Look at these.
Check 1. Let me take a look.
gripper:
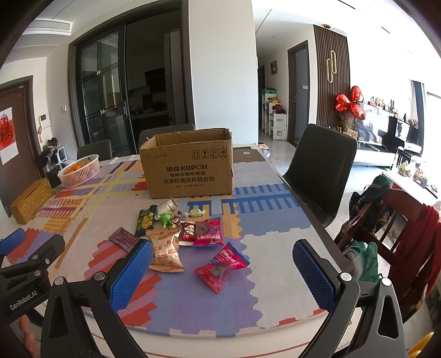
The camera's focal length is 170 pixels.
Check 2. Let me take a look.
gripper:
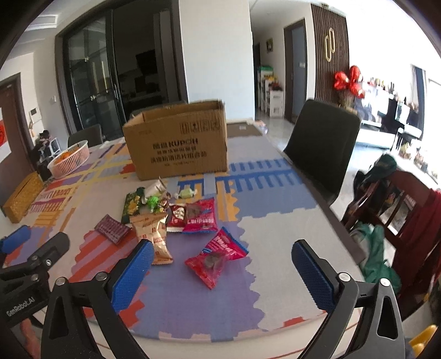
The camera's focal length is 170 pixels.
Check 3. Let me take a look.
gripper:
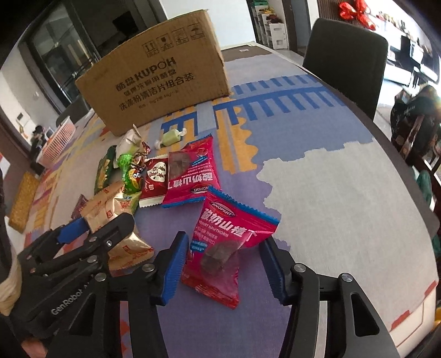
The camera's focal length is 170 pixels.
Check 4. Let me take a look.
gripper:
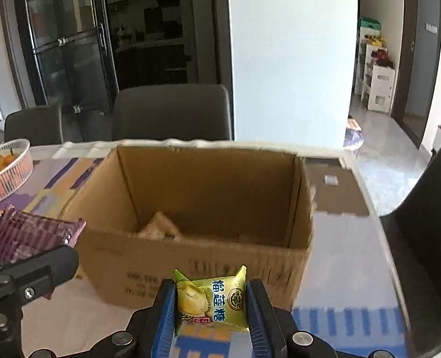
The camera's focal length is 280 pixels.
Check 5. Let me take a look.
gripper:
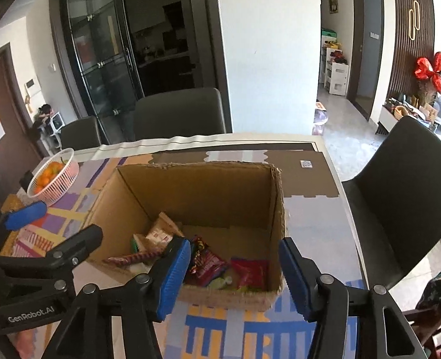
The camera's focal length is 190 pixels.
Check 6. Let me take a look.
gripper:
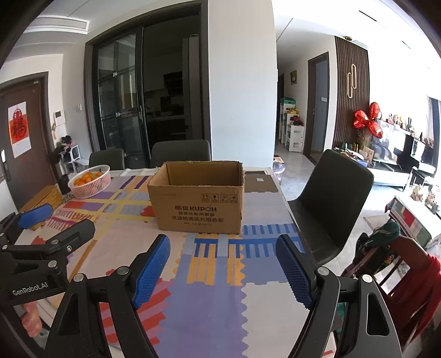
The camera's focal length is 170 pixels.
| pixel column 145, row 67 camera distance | 1.420 metres |
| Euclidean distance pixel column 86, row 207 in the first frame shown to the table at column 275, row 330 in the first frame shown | 0.612 metres |
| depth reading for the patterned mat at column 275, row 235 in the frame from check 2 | 0.259 metres |
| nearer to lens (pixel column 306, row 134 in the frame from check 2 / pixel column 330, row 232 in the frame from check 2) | Pixel column 330, row 232 in the frame from check 2 |
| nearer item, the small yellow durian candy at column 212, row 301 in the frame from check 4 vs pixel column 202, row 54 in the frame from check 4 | The small yellow durian candy at column 212, row 301 in the frame from check 4 |
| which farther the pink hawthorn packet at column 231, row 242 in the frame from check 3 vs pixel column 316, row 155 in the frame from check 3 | Pixel column 316, row 155 in the frame from check 3 |
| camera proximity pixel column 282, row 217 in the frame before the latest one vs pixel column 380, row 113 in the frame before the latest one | Pixel column 282, row 217 in the frame before the latest one |
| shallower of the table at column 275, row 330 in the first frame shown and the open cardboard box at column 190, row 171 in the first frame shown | The table |
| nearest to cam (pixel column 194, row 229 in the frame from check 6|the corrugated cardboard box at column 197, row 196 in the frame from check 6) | The corrugated cardboard box at column 197, row 196 in the frame from check 6 |
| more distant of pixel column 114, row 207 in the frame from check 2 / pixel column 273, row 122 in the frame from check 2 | Pixel column 273, row 122 in the frame from check 2 |
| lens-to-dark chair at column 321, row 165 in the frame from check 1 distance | 0.723 metres |
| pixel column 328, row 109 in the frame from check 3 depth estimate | 0.182 metres |
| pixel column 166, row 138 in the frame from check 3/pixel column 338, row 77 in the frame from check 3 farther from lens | Pixel column 338, row 77 in the frame from check 3 |
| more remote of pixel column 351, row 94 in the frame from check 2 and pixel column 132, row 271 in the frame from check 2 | Pixel column 351, row 94 in the frame from check 2 |
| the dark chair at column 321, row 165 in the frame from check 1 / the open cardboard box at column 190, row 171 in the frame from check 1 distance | 0.642 metres |
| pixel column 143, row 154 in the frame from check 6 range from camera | 1.791 metres |
